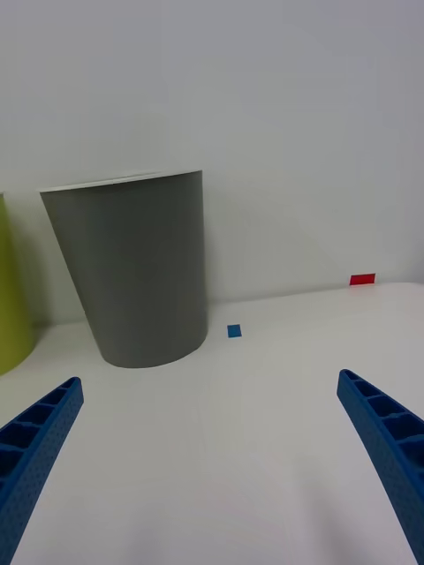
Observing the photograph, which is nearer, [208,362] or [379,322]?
[208,362]

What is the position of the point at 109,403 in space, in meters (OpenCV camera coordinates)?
(-0.111, 0.131, 0.377)

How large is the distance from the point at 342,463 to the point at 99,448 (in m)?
0.212

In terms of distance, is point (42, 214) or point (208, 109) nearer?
point (208, 109)

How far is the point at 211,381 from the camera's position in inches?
15.45

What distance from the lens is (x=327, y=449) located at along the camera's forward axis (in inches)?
11.31

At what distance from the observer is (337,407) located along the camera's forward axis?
332 mm

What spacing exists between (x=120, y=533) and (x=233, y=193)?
0.445 meters

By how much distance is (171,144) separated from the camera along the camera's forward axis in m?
0.506

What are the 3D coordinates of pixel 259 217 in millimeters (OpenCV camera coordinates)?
(77, -105, 555)

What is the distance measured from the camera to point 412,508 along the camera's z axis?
9.1 centimetres

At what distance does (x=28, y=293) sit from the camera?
577mm

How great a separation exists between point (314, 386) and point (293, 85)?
40.8 cm

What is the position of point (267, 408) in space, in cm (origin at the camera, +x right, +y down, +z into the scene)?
(5.6, 12.4, 34.2)

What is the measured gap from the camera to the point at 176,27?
0.451 metres

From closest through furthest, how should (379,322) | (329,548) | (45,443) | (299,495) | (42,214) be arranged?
1. (45,443)
2. (329,548)
3. (299,495)
4. (379,322)
5. (42,214)

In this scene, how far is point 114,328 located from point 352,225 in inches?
16.04

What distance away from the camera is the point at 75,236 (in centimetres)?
36.7

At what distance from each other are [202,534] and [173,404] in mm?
140

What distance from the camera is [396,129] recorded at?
51.6 cm

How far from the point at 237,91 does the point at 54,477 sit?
0.506 meters

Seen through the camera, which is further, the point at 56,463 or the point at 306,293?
the point at 306,293

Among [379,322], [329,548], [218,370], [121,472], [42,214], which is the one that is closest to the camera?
[329,548]
